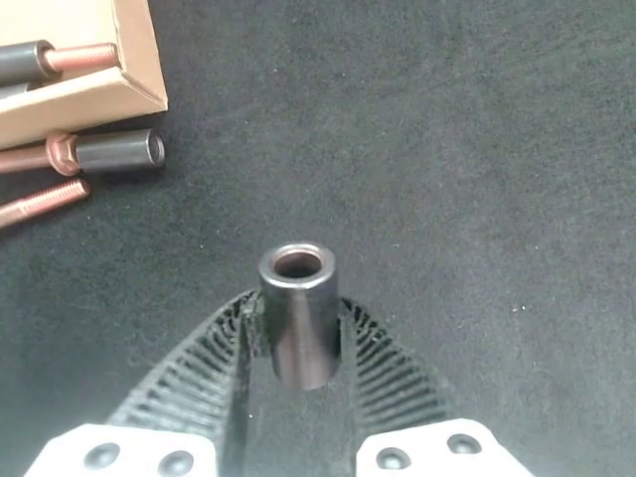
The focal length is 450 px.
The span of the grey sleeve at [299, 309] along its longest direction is 4.0 cm.
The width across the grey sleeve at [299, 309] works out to 1.9 cm.
